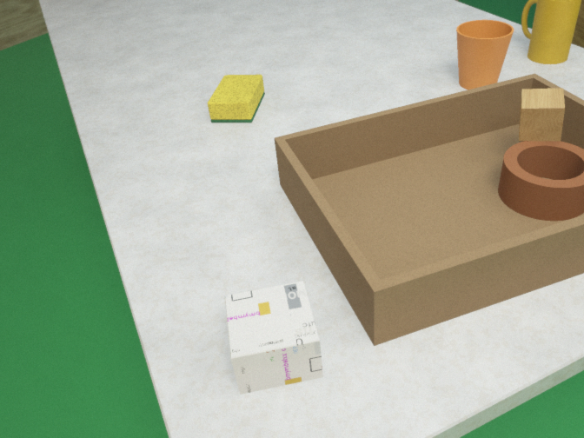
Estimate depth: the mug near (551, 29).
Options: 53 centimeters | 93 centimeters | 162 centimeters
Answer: 93 centimeters
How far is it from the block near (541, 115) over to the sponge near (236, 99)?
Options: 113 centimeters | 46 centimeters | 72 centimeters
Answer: 46 centimeters
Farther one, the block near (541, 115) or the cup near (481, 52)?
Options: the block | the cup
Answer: the cup
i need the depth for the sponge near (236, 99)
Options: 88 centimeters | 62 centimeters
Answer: 88 centimeters
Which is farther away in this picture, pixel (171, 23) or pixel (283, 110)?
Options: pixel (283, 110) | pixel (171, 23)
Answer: pixel (171, 23)
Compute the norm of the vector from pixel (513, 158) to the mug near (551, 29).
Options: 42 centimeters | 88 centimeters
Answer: 42 centimeters
